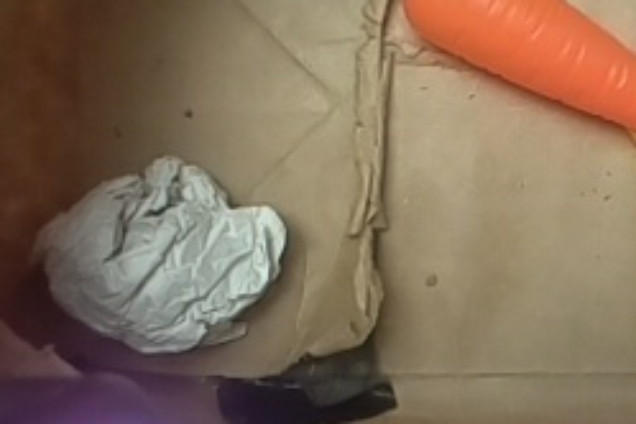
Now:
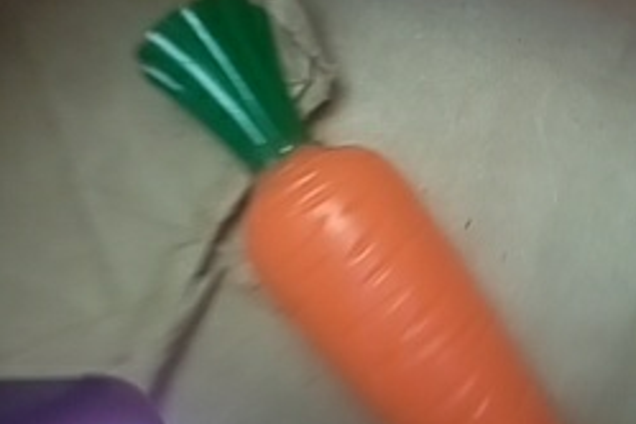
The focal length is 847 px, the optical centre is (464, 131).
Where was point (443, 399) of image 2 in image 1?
[557, 56]
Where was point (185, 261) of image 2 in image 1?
[370, 54]
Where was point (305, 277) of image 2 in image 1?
[453, 21]
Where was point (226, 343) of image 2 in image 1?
[411, 95]
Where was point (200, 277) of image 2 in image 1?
[382, 60]
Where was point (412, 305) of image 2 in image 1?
[520, 10]
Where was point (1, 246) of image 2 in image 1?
[246, 98]
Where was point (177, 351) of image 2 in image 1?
[384, 112]
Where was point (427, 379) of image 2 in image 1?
[545, 48]
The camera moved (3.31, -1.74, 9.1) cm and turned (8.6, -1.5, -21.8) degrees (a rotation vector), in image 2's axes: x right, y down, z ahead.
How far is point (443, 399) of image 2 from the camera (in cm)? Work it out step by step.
Match in image 1: (557, 56)
Lens distortion: small
With the camera's turn undone = (557, 56) rotated by (-8.6, 1.5, 21.8) degrees = (576, 225)
Shift in y = 225 - 399 = -174 px
Pixels from centre = 225 - 131 = 94 px
Depth = (focal length × move down - pixels from centre × move ahead) / shift = (847 × (-1.74) - 94 × 9.1) / (-174) = (-1473.78 - 855.4) / (-174) = -2329.18 / (-174) = 13.4 cm
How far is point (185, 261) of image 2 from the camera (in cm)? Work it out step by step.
Match in image 1: (370, 54)
Lens distortion: small
With the camera's turn undone = (370, 54) rotated by (-8.6, 1.5, 21.8) degrees = (404, 153)
Shift in x = 404 - 185 = 219 px
Pixels from centre = 404 - 464 = -60 px
Depth = (focal length × move right - pixels from centre × move ahead) / shift = (847 × 3.31 - (-60) × 9.1) / 219 = (2803.57 - (-546)) / 219 = 3349.57 / 219 = 15.3 cm
